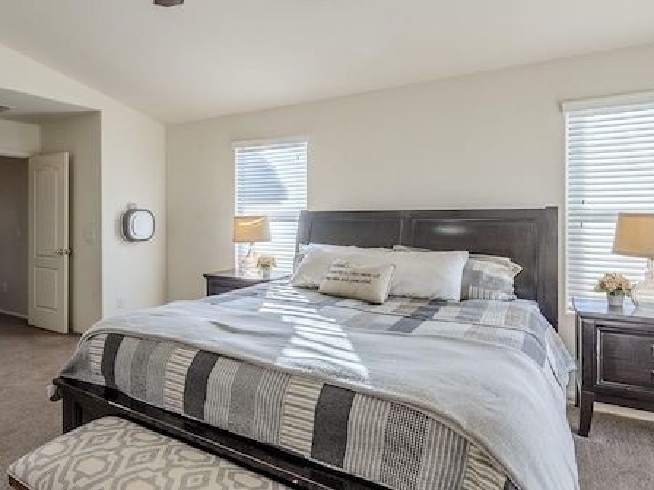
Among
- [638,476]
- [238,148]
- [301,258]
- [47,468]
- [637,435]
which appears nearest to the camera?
[47,468]

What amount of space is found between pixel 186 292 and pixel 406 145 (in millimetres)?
2988

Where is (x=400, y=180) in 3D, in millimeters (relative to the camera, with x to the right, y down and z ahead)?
(604, -553, 3627)

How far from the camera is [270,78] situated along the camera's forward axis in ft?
11.8

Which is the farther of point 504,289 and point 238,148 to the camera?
point 238,148

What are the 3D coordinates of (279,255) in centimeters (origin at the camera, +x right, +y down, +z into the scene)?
(-49, 10, 426)

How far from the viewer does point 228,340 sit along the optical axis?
5.44 ft

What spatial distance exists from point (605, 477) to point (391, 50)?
9.25 feet

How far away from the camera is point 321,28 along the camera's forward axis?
290cm

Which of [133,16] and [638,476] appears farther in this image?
[133,16]

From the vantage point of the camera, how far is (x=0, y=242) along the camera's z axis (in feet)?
18.1

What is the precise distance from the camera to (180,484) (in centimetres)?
125

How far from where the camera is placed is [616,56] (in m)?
2.97

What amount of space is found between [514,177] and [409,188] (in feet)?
2.54

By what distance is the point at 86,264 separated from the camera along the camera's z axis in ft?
14.5

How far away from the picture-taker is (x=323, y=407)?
1301mm

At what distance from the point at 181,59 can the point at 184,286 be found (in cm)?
257

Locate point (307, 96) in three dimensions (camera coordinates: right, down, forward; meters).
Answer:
(-0.19, -1.38, 3.89)

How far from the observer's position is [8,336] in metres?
4.39

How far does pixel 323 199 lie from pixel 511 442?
118 inches

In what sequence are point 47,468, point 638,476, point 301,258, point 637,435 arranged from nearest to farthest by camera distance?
point 47,468 < point 638,476 < point 637,435 < point 301,258

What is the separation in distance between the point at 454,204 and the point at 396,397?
2471mm

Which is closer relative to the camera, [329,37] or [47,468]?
[47,468]
